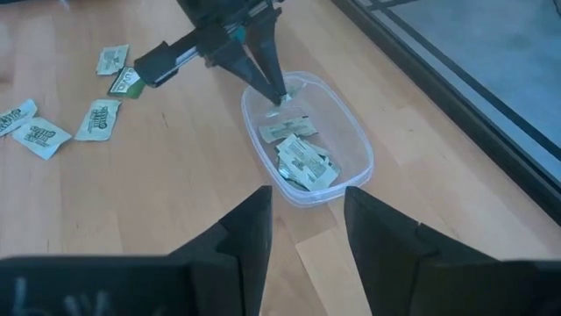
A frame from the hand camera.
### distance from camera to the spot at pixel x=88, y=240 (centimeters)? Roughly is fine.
25

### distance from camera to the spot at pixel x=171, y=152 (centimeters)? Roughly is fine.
31

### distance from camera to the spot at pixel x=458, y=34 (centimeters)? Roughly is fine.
184

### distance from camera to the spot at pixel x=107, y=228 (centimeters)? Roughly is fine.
26

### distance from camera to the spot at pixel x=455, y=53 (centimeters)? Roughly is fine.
173

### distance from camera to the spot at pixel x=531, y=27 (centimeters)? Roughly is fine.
189

